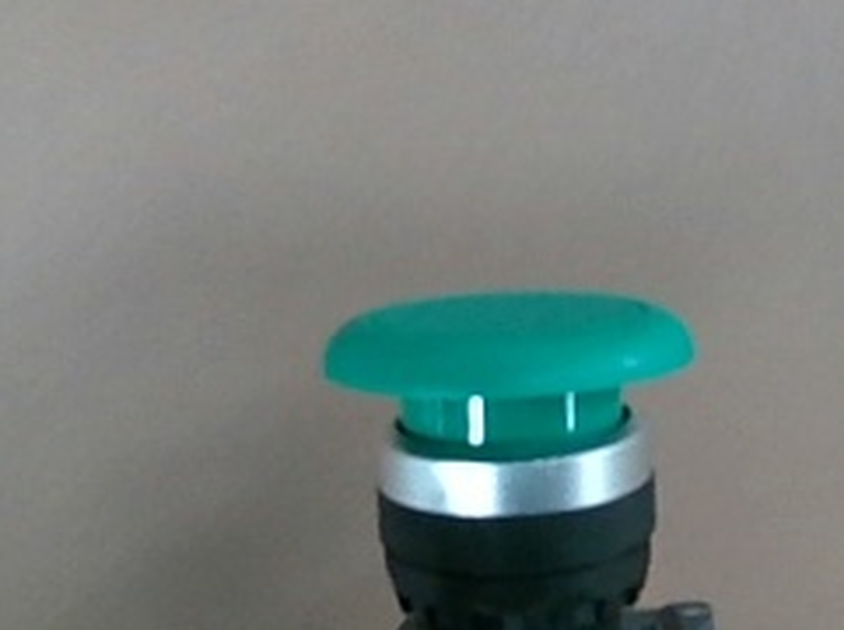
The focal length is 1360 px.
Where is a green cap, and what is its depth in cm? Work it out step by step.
Position in the image: (509, 341)
Endpoints: (327, 374), (674, 374)
Span in pixels = 674 - 327 = 347 px
Actual span ~ 3.6 cm
Distance = focal length * actual span / span in pixels = 1360 * 3.6 / 347 = 14.1 cm
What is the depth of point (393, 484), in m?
0.140
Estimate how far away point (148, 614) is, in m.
0.313
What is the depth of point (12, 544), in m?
0.310
